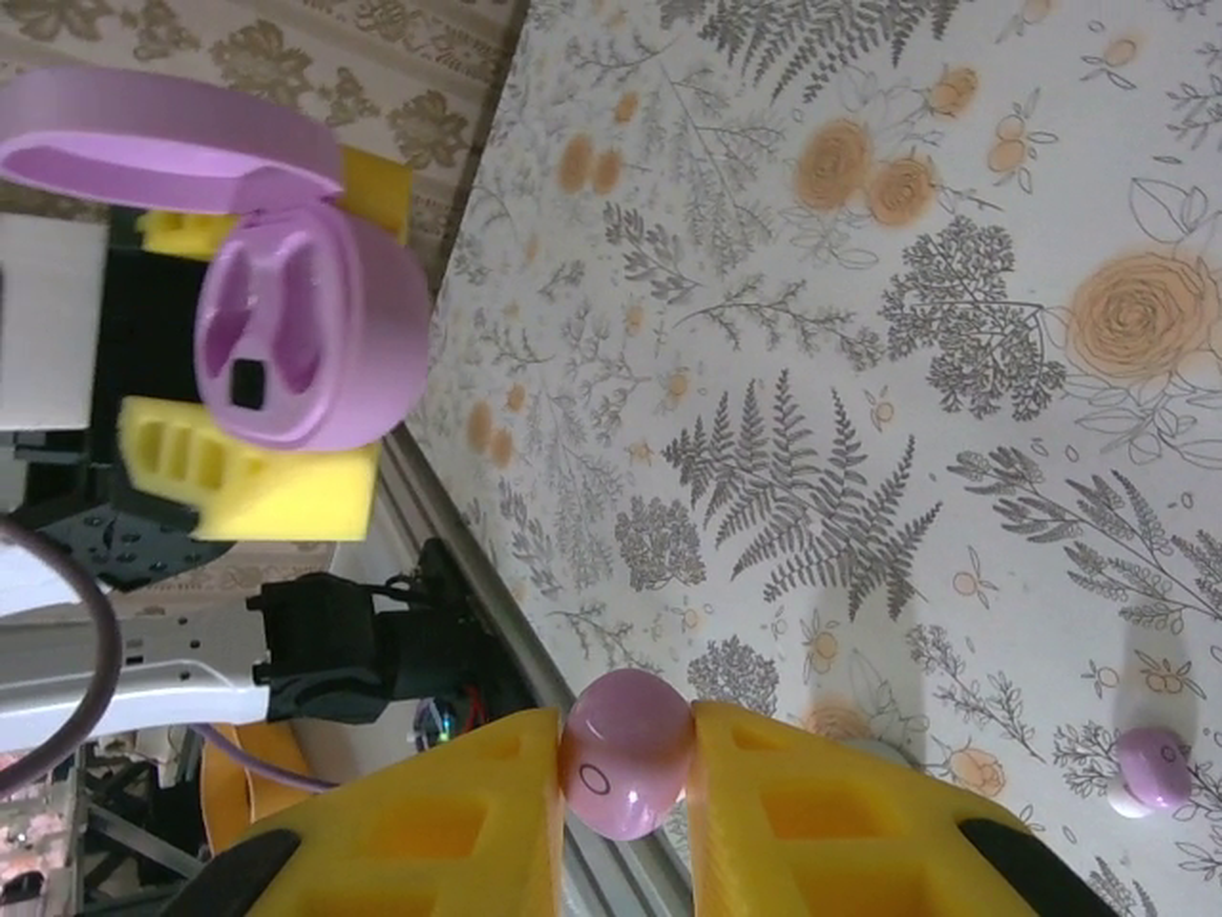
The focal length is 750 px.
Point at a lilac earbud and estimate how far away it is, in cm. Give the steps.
Position in the image: (1152, 784)
Edges: (1149, 728), (1149, 814)
Apparent span = 814 - 728 = 86 px
Actual span: about 2.5 cm
Distance from the camera = focal length * actual span / apparent span = 750 * 2.5 / 86 = 21.8 cm
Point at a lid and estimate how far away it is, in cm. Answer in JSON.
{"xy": [149, 142], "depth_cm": 9.5}
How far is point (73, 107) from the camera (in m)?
0.093
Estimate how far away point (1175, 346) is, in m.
0.225
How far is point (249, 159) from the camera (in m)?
0.100
